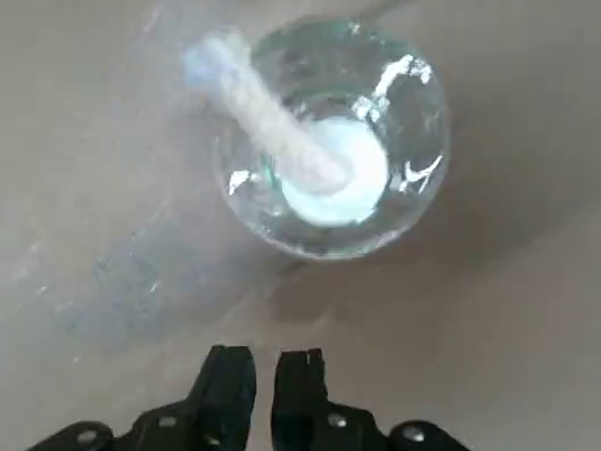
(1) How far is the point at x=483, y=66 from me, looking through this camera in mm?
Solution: 176 millimeters.
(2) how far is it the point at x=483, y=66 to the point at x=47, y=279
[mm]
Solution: 221 millimeters.
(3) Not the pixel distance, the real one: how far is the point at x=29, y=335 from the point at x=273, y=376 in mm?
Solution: 129 millimeters.
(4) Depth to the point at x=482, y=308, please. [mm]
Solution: 205 millimeters.
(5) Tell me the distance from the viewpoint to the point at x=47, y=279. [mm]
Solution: 214 millimeters.
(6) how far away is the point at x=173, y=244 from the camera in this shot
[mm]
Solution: 205 millimeters.
